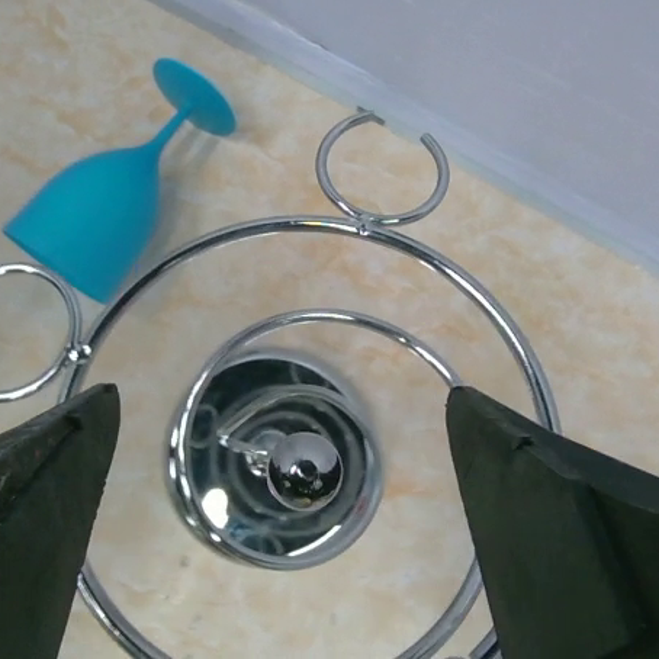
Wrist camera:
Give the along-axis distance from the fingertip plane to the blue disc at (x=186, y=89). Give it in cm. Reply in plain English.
31.3 centimetres in the pointing direction.

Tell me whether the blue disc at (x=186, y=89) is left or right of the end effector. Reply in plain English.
Confirmed: left.

